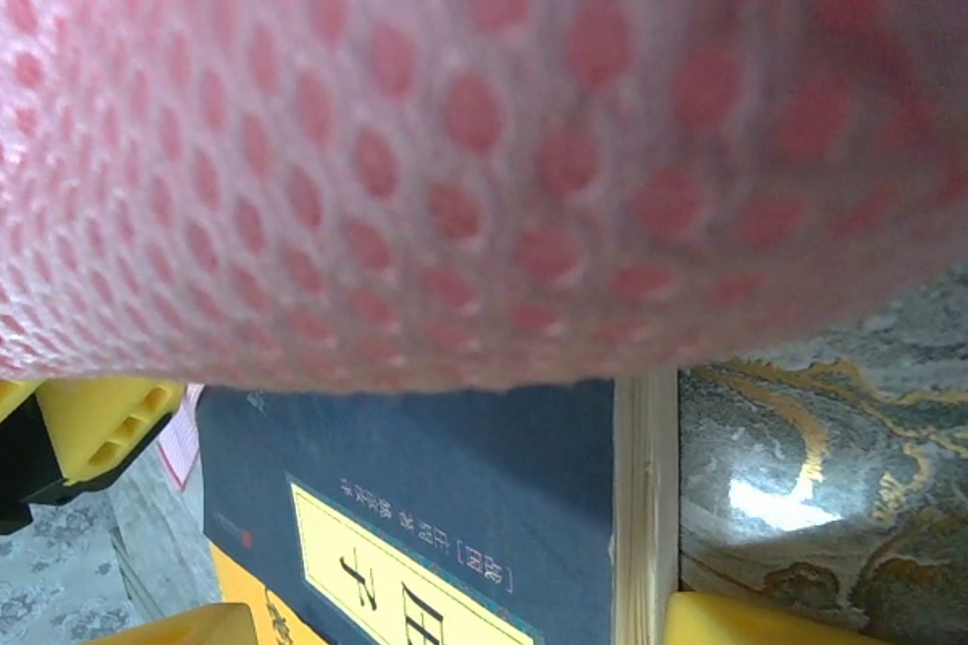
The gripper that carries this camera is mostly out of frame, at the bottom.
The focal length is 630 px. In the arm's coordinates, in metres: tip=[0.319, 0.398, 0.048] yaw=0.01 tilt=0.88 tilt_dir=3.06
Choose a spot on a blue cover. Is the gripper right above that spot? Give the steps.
Blue cover: at (506, 472)
Spot straight below the gripper: (544, 575)
Gap right in the image ≈ -0.009 m
Gap up in the image ≈ 0.016 m
Image right, in the arm's axes = (cos(yaw), sin(yaw)) = (cos(0.01), sin(0.01)) = (1.000, 0.010)
Image up, in the arm's axes = (-sin(yaw), cos(yaw)) = (-0.010, 1.000)
Move = gap right × image right + gap up × image up = -0.009 × (1.000, 0.010) + 0.016 × (-0.010, 1.000) = (-0.009, 0.016) m
Goal = tip + move = (0.319, 0.398) + (-0.009, 0.016) = (0.310, 0.414) m
Length of the move = √((-0.009)² + 0.016²) = 0.018 m
Lined up (within 0.02 m)? 0.018 < 0.02, so yes
